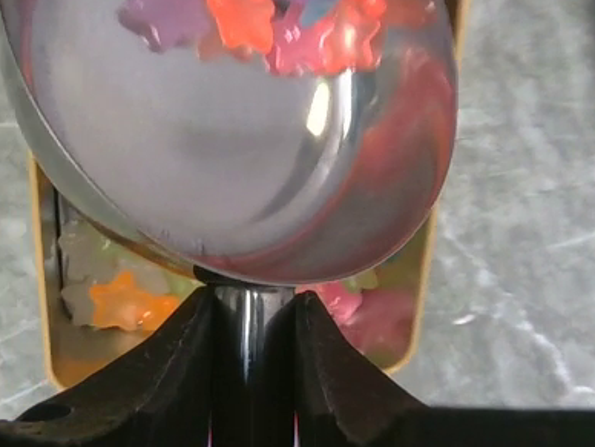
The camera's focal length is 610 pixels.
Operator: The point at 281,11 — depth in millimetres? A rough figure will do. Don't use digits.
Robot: one hundred sixty-five millimetres
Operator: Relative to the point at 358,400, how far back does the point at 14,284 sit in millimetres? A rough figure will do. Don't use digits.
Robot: one hundred twenty-five millimetres
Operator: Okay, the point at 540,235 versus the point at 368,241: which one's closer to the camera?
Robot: the point at 368,241
